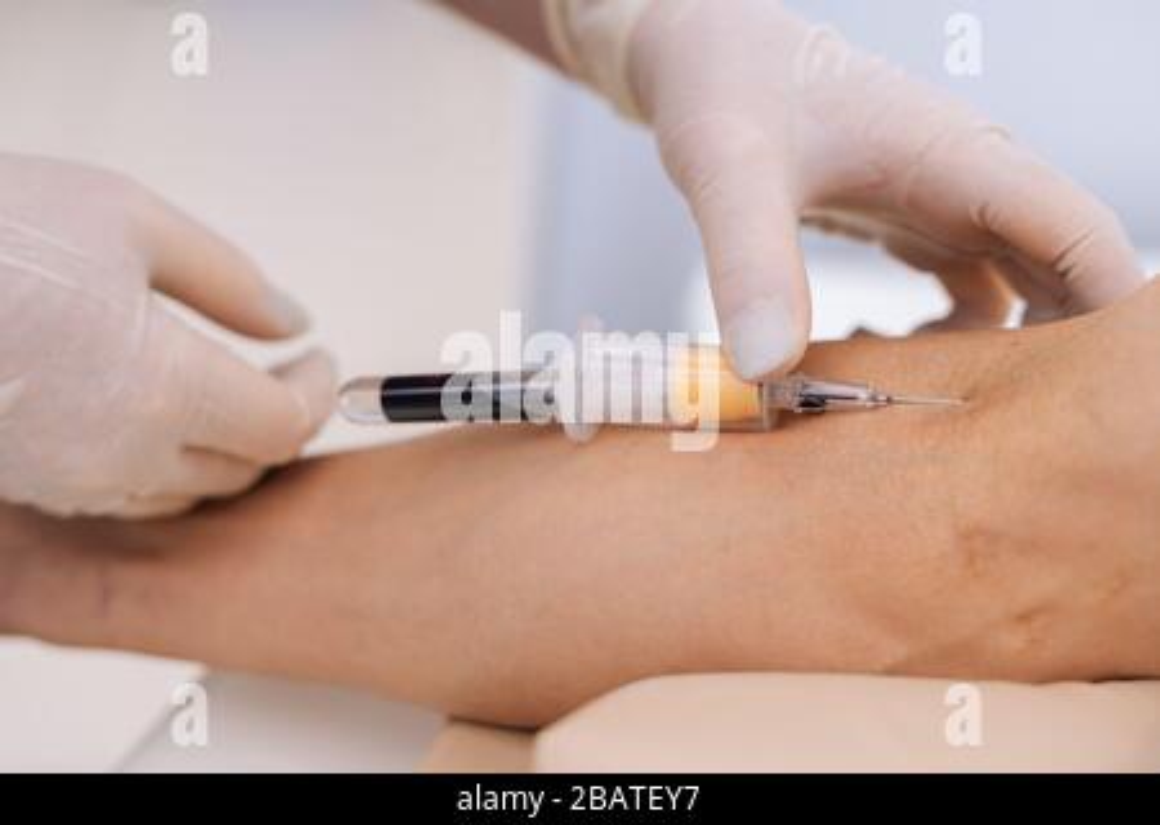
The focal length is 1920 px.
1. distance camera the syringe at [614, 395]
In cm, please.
51.1
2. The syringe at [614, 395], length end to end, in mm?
165
